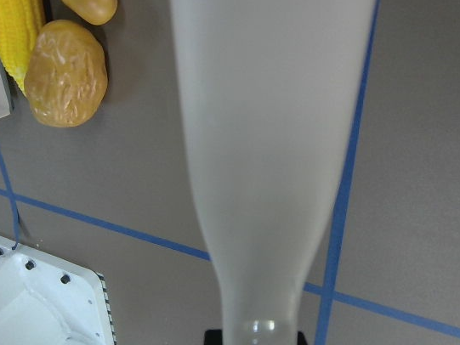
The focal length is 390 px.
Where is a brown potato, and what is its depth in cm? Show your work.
Location: (65, 77)
Edges: (53, 125), (81, 26)
Size in the image = √((81 - 53)² + (125 - 26)²) = 103 px
Actual size ≈ 8.6 cm
Depth = focal length · actual size / size in the image = 390 · 8.6 / 103 = 32.6 cm
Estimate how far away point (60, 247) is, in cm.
49.4
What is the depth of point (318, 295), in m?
0.35
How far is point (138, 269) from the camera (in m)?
0.45
